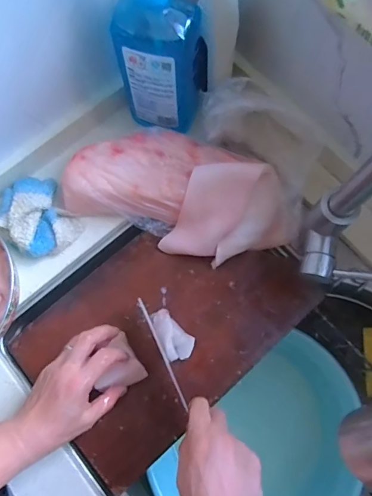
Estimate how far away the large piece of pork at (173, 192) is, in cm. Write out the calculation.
Edge pixels: (71, 159), (295, 234)
Real size ~ 31.8 cm
Apparent size = sqrt((295 - 71)**2 + (234 - 159)**2) = 236 px
Focal length ~ 390 px
Depth = focal length * real size / apparent size = 390 * 31.8 / 236 = 52.6 cm
